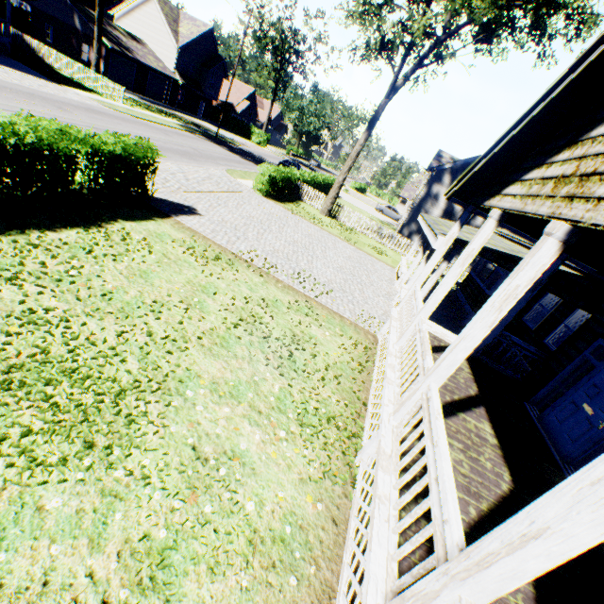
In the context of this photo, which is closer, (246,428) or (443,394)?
(246,428)

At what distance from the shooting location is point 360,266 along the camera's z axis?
15719mm

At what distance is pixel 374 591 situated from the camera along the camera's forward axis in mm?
2703

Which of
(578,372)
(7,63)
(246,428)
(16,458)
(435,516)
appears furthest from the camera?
(7,63)

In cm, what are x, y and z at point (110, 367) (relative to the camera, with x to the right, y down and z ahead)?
(-292, 100, 462)

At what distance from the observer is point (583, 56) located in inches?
141

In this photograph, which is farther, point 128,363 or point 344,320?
point 344,320

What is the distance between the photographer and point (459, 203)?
8.21 metres

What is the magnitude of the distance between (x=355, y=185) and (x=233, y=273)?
46.1 metres

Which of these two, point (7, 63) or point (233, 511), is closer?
point (233, 511)

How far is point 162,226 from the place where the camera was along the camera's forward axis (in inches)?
379

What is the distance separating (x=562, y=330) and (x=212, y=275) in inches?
441

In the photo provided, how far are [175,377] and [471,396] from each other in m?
6.25

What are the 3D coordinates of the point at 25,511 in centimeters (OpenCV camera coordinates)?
(-272, 206, 297)

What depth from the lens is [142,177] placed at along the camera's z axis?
990 centimetres

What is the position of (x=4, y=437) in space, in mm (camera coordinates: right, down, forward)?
(-3289, 1496, 3336)

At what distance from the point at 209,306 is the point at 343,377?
355cm

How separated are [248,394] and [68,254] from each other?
497cm

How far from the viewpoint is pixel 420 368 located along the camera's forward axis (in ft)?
16.1

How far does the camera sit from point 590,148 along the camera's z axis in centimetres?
351

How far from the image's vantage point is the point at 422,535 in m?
2.72

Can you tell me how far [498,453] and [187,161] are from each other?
2022 centimetres

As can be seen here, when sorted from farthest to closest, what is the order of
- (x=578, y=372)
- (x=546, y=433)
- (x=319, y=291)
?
(x=319, y=291) → (x=578, y=372) → (x=546, y=433)
